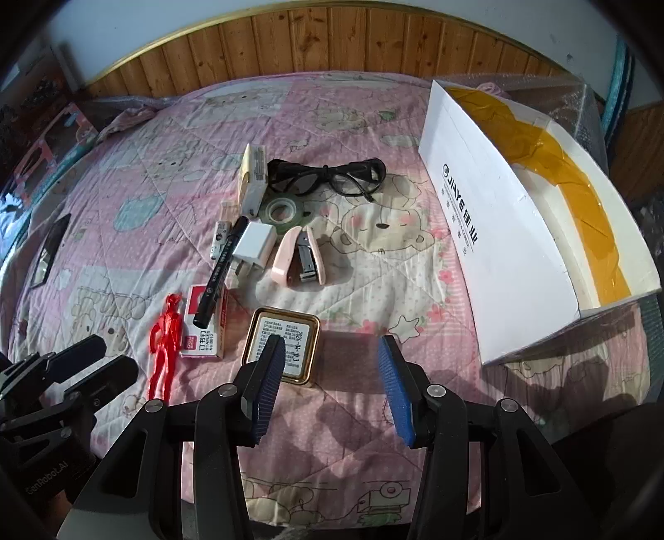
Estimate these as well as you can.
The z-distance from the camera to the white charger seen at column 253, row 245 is 23.4 cm.
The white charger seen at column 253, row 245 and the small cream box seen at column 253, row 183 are 6.4 cm apart.
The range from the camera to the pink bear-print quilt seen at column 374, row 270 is 23.6 cm.
